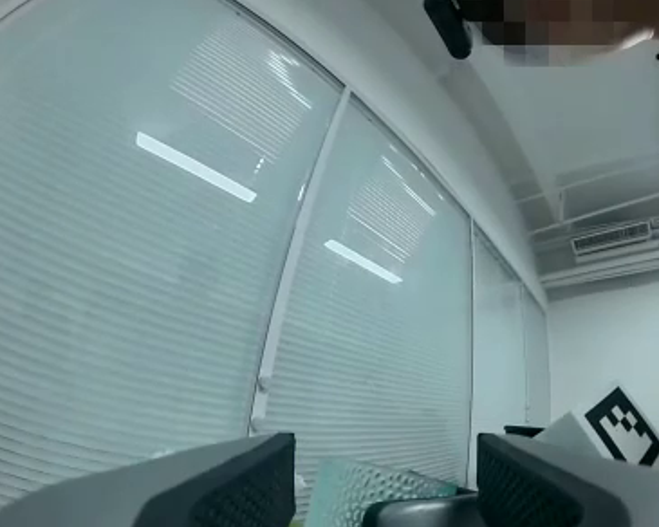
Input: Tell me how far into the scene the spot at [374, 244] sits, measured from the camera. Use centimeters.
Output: About 103.2 cm.
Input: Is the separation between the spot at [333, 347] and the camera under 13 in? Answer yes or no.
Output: No.
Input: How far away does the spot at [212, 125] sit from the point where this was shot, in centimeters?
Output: About 75.4 cm.
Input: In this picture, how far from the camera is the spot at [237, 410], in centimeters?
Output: About 57.7 cm.
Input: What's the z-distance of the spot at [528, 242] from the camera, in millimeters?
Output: About 2769 mm.
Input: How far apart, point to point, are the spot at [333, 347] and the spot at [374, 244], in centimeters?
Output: About 43.8 cm.
